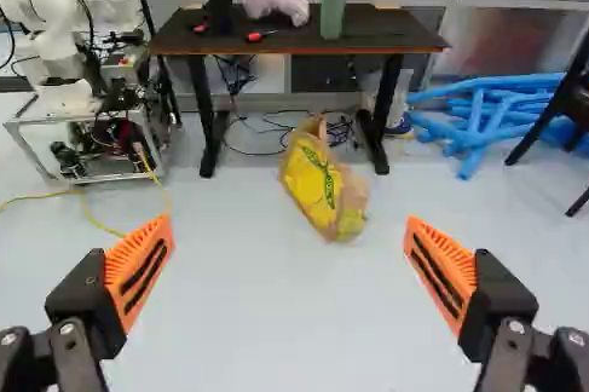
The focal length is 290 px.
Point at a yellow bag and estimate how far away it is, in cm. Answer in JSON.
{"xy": [316, 184], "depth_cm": 119.5}
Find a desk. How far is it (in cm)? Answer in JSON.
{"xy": [313, 46], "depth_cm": 101.7}
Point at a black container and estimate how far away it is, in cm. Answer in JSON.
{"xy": [219, 7], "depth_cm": 102.5}
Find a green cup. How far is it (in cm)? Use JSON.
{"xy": [334, 10], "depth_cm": 99.4}
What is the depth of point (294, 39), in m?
1.057
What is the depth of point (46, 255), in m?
1.107
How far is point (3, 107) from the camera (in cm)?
191.2
